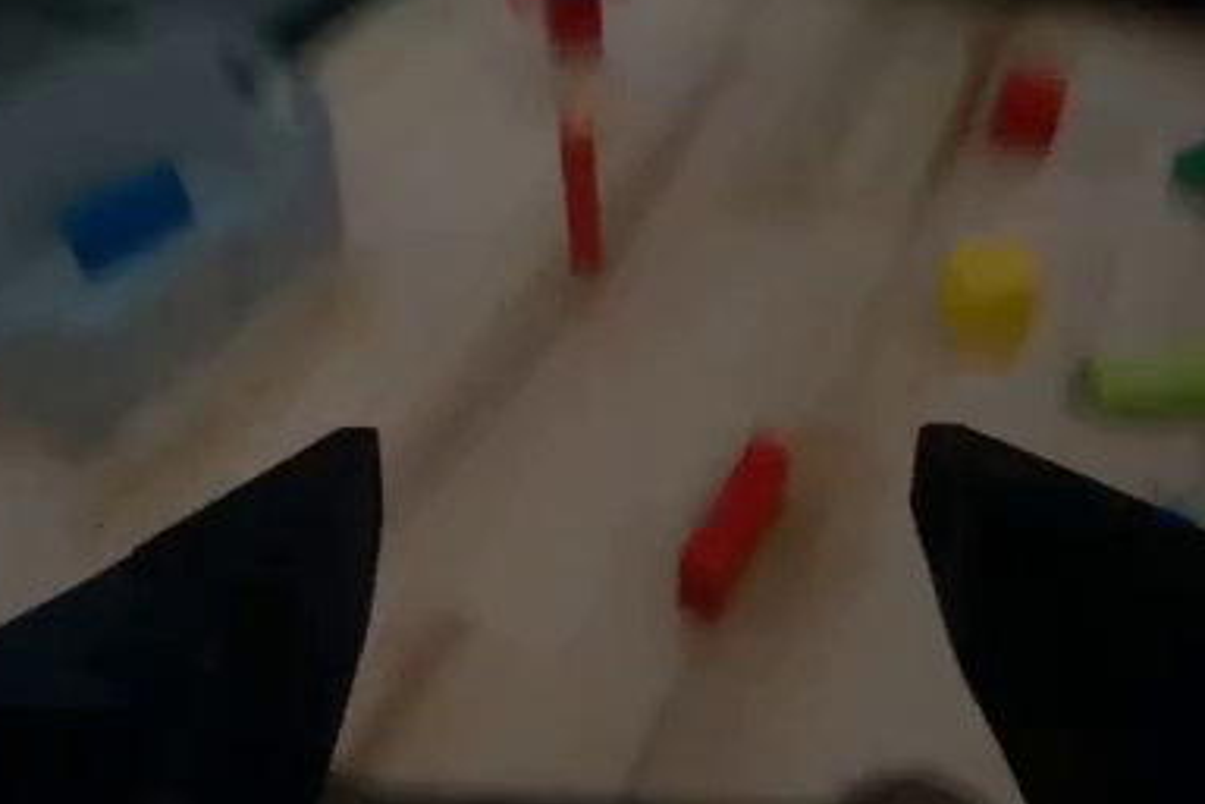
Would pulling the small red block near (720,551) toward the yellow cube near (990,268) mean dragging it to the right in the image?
Yes.

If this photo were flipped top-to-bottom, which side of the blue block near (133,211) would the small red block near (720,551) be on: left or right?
Right.

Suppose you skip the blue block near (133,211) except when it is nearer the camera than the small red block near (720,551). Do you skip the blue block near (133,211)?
Yes.

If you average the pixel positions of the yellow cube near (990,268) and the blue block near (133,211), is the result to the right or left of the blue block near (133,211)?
Right.

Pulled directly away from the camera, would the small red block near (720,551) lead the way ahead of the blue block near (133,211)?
No.

